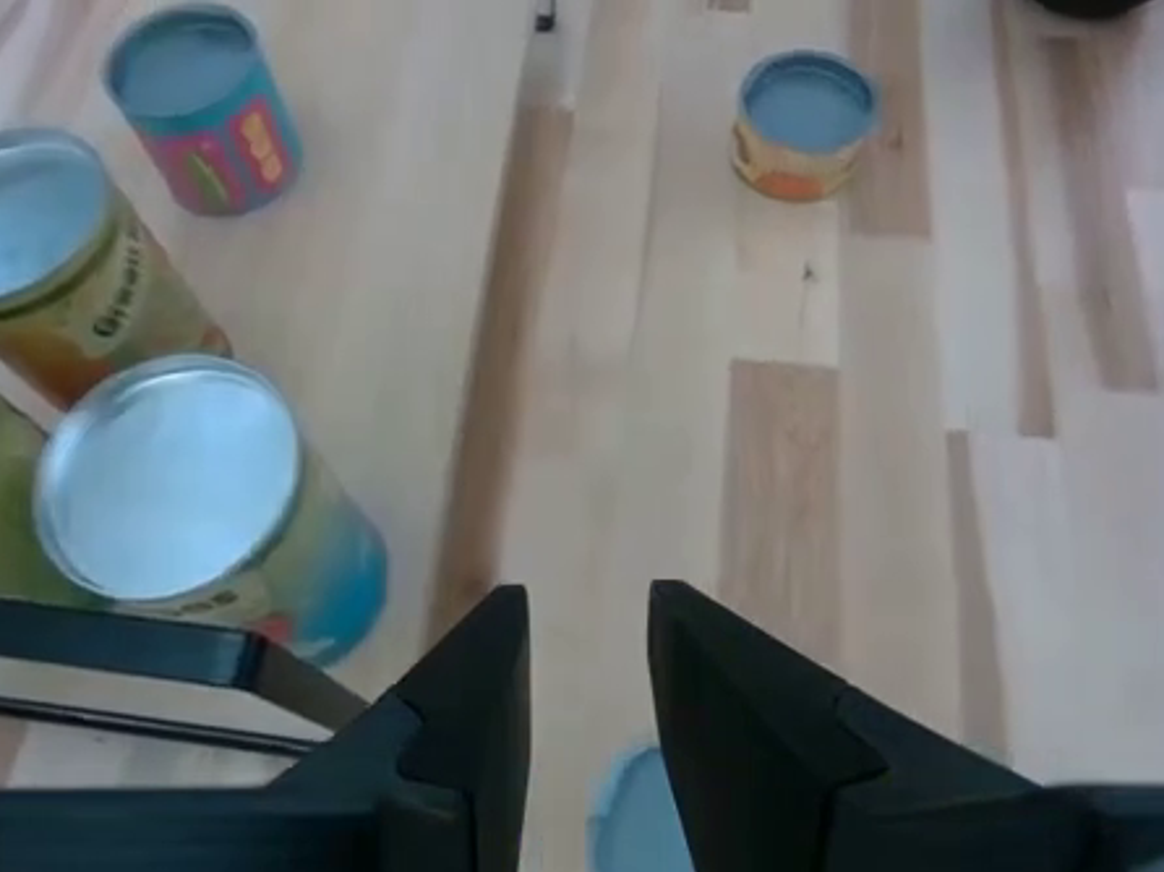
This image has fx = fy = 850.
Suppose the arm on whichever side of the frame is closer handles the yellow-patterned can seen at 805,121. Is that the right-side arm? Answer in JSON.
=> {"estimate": "yes"}
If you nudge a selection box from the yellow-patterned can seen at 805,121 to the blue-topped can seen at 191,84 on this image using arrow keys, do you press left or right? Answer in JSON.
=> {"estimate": "left"}
